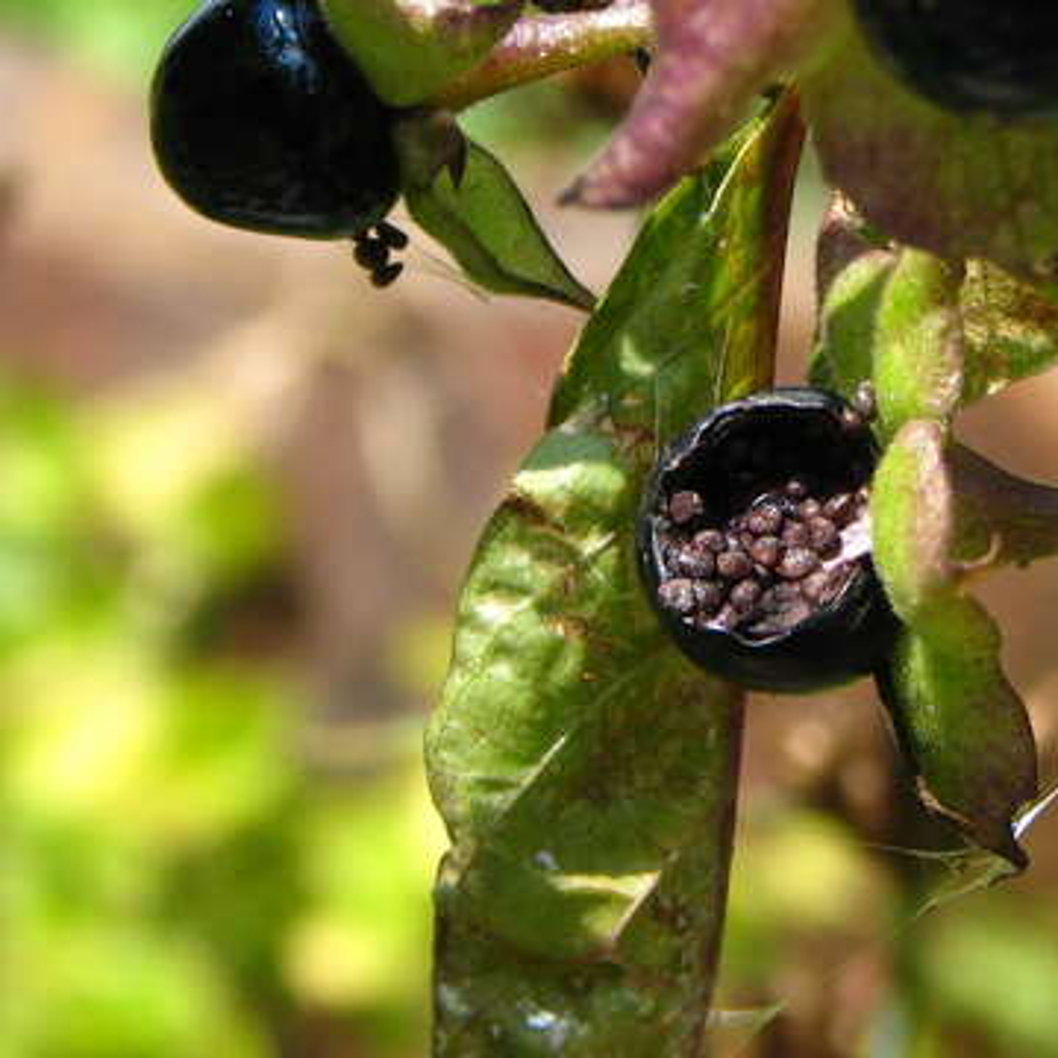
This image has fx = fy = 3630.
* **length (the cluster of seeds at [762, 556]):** 1.1 centimeters
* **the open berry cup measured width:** 1.5 centimeters
